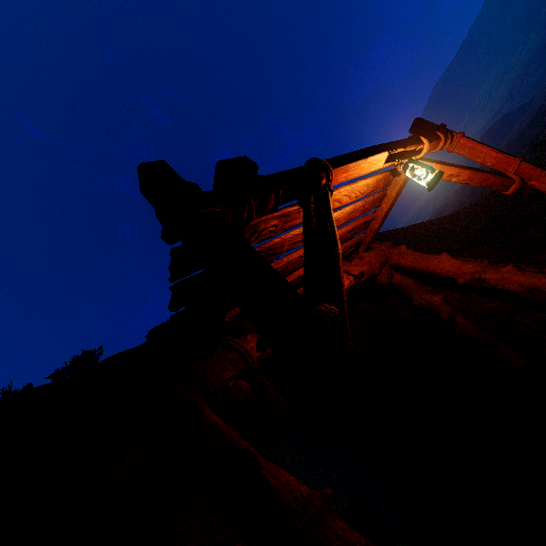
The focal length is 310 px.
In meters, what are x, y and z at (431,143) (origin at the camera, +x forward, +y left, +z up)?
(4.14, -2.15, 1.76)

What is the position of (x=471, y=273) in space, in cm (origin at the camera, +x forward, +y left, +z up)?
(519, -331, 1)

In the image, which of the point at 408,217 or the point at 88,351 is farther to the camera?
the point at 408,217

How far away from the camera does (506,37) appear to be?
6558cm

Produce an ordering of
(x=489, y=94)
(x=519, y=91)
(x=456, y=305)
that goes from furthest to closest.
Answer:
(x=489, y=94) > (x=519, y=91) > (x=456, y=305)

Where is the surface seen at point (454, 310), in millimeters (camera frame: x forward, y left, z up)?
(5706, -3330, -676)

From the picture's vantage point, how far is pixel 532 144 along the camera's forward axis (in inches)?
525

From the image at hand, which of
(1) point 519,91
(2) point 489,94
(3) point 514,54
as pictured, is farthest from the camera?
(2) point 489,94

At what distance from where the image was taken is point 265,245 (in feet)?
10.8

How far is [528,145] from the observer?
21.8 meters

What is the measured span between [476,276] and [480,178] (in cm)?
163

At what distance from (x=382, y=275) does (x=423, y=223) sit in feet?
14.5

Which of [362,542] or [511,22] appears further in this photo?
[511,22]

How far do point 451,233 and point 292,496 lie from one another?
782cm

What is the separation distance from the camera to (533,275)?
472 centimetres

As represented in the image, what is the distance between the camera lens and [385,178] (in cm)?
471

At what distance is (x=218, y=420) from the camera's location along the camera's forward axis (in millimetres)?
2900

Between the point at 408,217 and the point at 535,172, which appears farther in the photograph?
the point at 408,217

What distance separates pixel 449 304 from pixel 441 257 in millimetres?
938

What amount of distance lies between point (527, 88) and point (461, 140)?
61.3m

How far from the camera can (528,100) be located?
39050 mm

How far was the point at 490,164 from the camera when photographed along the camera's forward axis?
4586 mm

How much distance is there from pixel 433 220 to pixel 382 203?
16.3 ft
